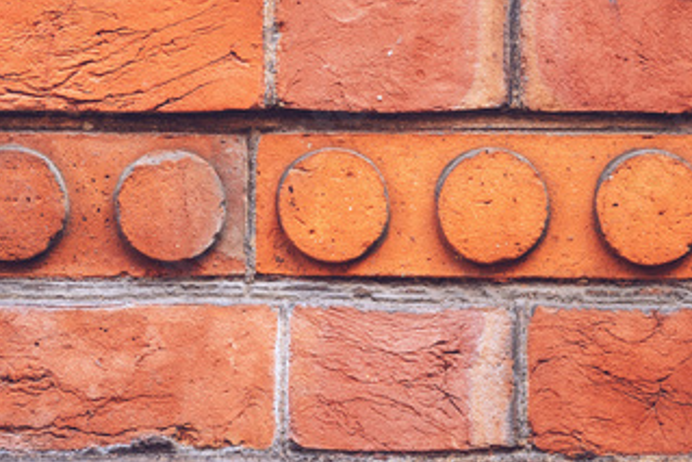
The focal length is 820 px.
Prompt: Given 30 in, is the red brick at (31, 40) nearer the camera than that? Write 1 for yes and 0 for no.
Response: 1

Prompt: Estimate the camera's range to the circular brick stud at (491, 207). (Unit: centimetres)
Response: 38.5 cm

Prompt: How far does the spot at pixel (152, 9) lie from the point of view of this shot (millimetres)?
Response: 385 mm

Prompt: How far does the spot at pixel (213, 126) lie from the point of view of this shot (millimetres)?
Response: 392 mm

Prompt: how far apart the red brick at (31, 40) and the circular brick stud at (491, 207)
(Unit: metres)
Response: 0.230 m

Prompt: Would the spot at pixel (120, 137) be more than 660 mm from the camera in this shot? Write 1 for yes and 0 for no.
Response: 0

